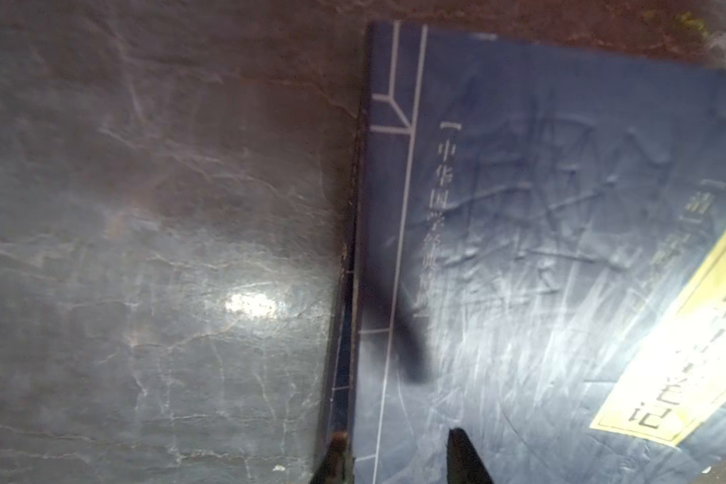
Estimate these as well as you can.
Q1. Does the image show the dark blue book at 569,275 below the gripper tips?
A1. No.

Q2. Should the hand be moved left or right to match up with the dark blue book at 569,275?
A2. Going by the photo, right.

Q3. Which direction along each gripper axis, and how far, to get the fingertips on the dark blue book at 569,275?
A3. It's 0.046 m right, 0.044 m up and 0.016 m forward.

